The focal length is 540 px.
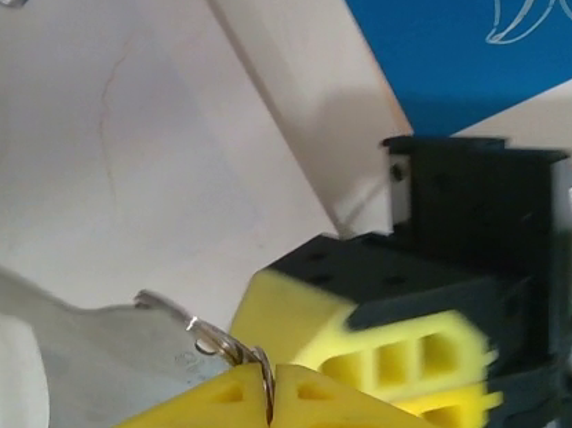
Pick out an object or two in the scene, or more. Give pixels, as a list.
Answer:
- small split ring [222,341]
- flat grey keyring [98,346]

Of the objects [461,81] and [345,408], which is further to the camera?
[461,81]

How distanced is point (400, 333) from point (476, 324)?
19 mm

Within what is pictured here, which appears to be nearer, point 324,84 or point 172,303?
point 172,303

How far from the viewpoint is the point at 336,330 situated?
0.375 feet

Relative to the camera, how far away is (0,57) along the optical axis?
325mm

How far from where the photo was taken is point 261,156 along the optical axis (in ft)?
1.907

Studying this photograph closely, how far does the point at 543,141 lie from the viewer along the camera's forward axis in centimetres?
64.6

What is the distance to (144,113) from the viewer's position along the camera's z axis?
16.97 inches

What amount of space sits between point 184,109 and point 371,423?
44.2cm

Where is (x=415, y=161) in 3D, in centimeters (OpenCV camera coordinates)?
(3.9, -1.6, 16.5)

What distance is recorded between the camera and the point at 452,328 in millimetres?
123

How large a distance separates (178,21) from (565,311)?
49.5 centimetres

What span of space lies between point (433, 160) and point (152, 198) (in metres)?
0.279

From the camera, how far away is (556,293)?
0.435 feet

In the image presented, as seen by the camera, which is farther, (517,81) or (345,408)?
(517,81)

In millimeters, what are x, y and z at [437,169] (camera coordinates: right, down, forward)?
(43, -13, 157)

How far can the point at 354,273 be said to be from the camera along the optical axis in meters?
0.133
